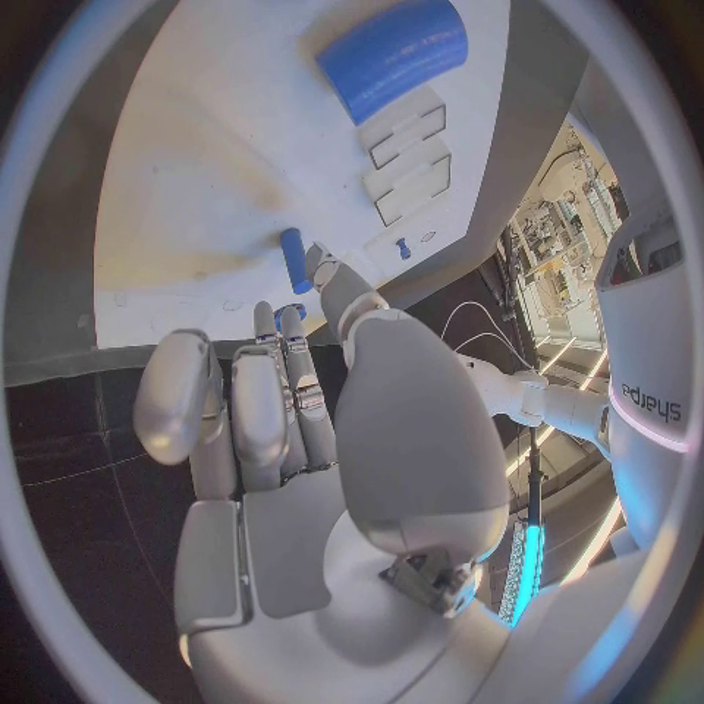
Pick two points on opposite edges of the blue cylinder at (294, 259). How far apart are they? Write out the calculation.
Actual span ≈ 4.4 cm
Opposite edges: (287, 229), (303, 293)
Span in pixels = √((303 - 287)² + (293 - 229)²) = 66 px
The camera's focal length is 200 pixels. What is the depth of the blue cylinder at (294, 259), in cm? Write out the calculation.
Distance from the camera = focal length × actual span / span in pixels = 200 × 4.4 / 66 = 13.3 cm
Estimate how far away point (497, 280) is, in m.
0.65
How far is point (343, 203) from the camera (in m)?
0.15
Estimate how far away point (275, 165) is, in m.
0.10
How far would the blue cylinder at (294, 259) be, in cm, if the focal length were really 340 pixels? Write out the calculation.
Distance from the camera = focal length × actual span / span in pixels = 340 × 4.4 / 66 = 22.7 cm
